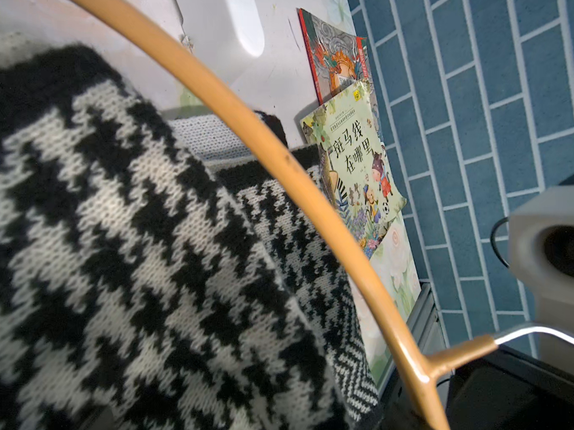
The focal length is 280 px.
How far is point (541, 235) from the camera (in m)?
0.091
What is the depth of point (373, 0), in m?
0.461
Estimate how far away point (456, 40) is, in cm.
41.4
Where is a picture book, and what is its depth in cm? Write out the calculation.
Position in the image: (363, 194)
Opposite edges: (332, 97), (378, 242)
Apparent span = √((378 - 332)² + (242 - 97)²) = 152 px
Real span ≈ 18.7 cm
Distance = focal length × real span / apparent span = 280 × 18.7 / 152 = 34.4 cm
